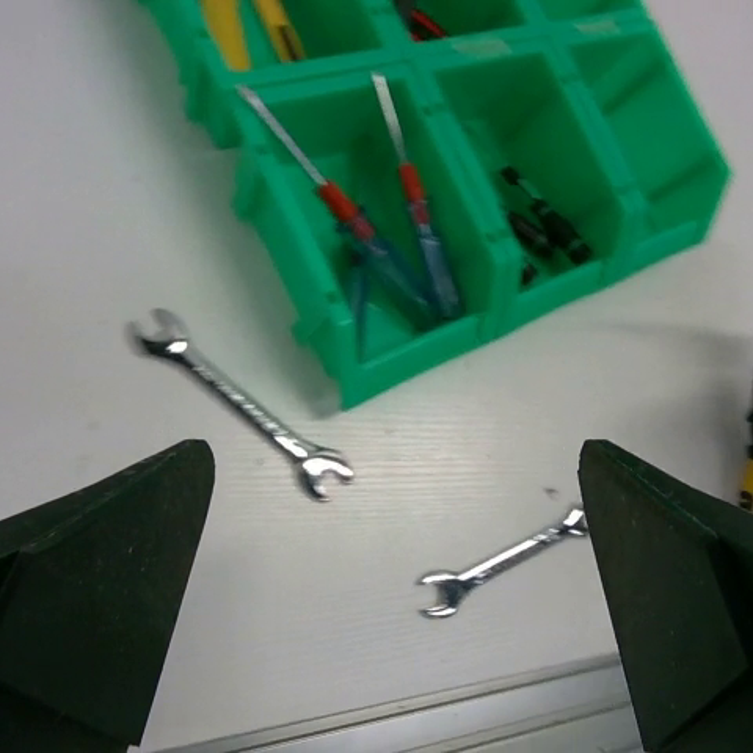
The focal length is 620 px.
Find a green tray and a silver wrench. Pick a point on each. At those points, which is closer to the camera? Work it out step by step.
Green tray: at (562, 90), depth ≈ 42.5 cm
Silver wrench: at (314, 461), depth ≈ 37.6 cm
Comparison: 37.6 < 42.5
Answer: silver wrench
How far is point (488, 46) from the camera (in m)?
0.41
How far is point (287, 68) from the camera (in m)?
0.34
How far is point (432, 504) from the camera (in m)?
0.40
